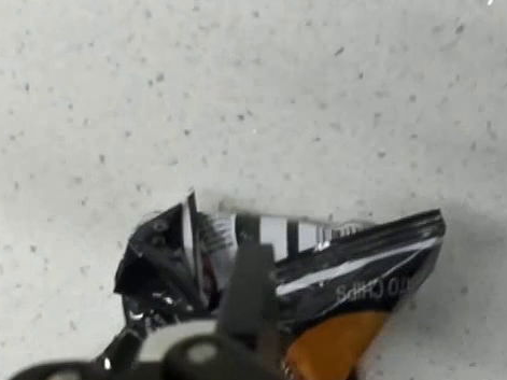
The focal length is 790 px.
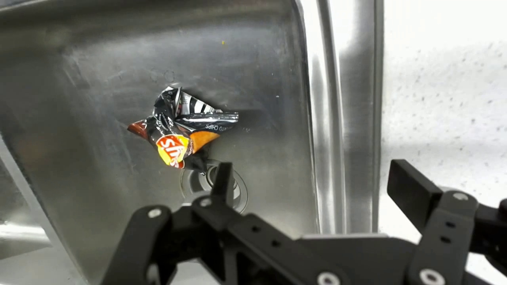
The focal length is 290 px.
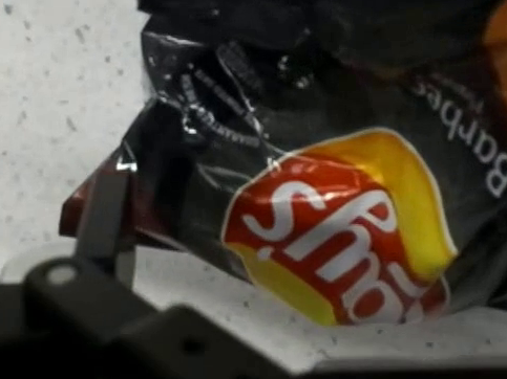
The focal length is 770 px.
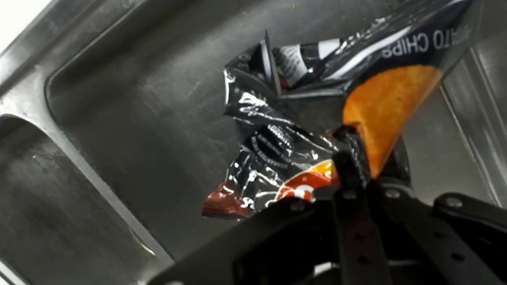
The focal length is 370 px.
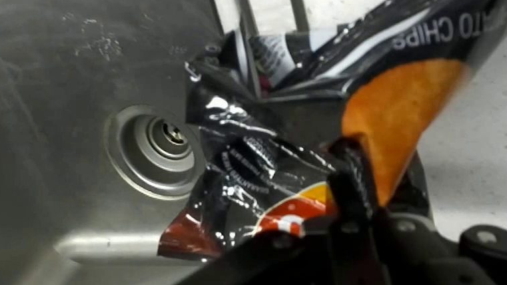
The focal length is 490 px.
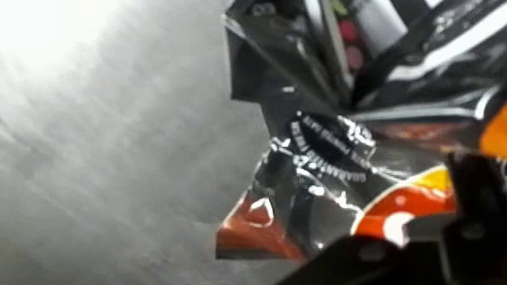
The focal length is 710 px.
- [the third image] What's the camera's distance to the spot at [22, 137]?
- ~22 centimeters
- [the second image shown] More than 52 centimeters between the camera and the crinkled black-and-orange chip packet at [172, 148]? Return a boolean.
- False
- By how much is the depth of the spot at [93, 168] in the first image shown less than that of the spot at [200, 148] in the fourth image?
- 21 centimeters
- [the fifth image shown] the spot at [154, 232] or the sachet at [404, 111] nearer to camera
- The sachet at [404, 111]
